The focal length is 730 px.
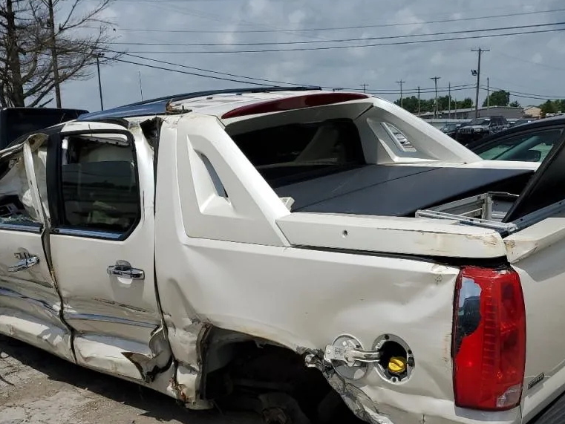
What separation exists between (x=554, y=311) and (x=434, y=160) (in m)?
2.11

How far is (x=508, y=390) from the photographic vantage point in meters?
2.66

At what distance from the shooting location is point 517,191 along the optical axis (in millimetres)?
4256

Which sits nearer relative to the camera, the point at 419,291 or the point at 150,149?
the point at 419,291

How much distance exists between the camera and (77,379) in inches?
201

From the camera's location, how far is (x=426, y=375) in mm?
2754

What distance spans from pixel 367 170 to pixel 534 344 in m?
2.05

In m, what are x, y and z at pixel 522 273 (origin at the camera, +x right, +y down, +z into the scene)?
(0.88, 0.23, 2.67)

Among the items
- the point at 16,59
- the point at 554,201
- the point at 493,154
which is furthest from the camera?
the point at 16,59

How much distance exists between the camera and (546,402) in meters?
2.91

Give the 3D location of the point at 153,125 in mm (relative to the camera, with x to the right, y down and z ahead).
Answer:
(-683, -456, 3928)

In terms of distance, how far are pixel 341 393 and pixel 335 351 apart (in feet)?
0.70

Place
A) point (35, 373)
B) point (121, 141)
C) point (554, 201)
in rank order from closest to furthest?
point (554, 201) < point (121, 141) < point (35, 373)

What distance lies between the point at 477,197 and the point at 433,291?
1.31 meters

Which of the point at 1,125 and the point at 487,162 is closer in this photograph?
the point at 487,162

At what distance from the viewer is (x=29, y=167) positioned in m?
4.76

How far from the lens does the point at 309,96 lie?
169 inches

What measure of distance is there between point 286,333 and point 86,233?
5.26 feet

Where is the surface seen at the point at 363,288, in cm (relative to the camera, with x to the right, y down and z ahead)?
(32, 30, 288)

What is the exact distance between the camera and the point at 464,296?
2631mm

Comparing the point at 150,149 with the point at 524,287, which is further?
the point at 150,149

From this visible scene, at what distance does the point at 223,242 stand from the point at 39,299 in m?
2.00

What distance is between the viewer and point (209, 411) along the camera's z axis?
4.32 metres
